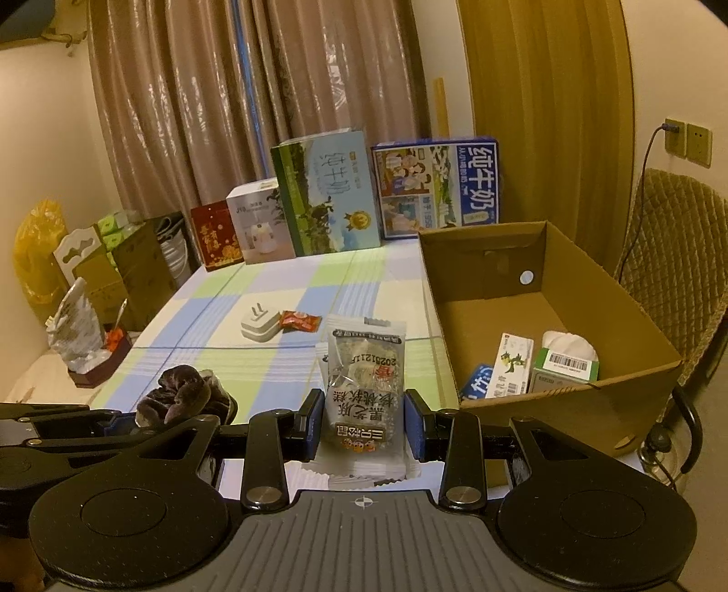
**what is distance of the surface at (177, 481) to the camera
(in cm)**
5.5

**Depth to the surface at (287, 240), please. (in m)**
0.775

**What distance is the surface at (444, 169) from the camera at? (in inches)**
26.9

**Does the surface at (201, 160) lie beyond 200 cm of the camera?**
No.

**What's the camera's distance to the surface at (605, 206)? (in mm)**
767

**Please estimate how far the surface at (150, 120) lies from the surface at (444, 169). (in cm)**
168.8

